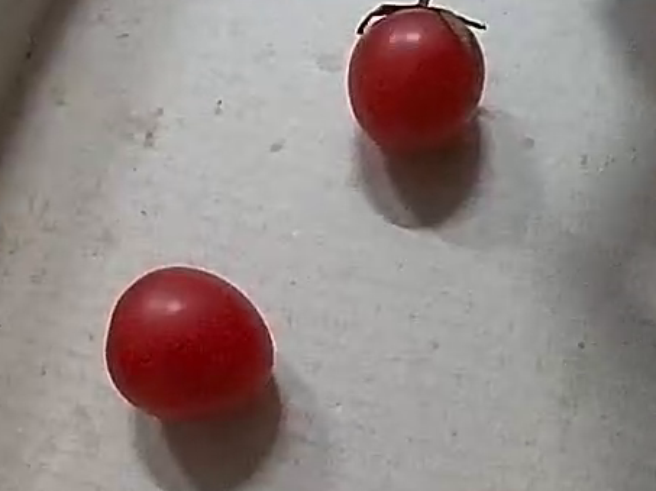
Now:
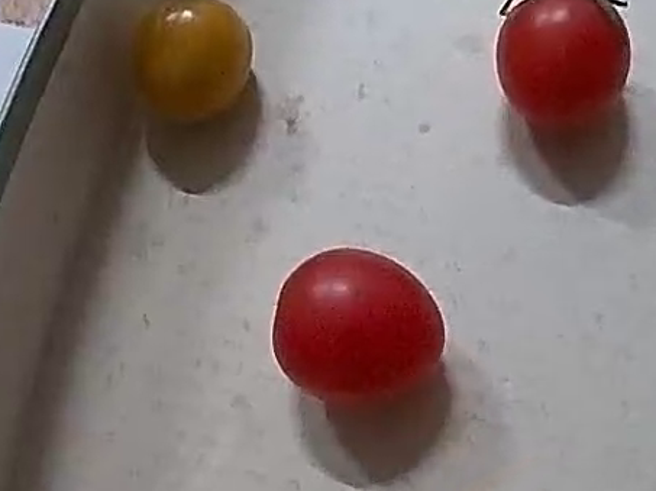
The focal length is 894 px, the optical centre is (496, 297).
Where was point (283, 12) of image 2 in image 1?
[153, 20]
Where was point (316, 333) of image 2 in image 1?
[145, 350]
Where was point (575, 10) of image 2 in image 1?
[428, 33]
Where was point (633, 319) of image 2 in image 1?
[471, 346]
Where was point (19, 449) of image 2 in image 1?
out of view
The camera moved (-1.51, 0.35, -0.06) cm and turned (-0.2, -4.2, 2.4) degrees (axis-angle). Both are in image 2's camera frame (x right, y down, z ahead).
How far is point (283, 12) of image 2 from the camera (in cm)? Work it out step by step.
Same point in image 1: (153, 20)
Lens distortion: too large to triangulate
Depth by eye: about 15.7 cm
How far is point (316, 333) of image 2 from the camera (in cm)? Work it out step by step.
Same point in image 1: (145, 350)
Lens distortion: too large to triangulate
Depth by eye: about 11.9 cm
